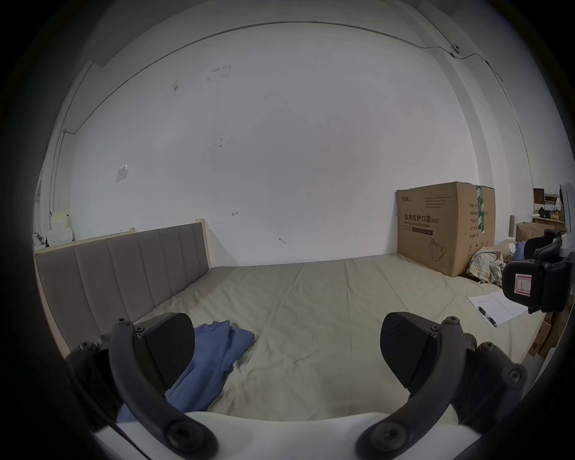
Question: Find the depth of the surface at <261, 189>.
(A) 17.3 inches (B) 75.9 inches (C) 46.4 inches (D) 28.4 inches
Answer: C

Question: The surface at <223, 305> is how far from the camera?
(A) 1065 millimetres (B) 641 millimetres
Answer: B

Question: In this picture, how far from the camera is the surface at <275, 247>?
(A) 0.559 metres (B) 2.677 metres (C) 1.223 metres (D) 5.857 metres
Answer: C

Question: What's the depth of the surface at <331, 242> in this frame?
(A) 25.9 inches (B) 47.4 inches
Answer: B

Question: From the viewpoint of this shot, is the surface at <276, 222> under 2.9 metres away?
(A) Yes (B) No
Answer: A

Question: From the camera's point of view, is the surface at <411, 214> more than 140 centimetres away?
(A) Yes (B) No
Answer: B

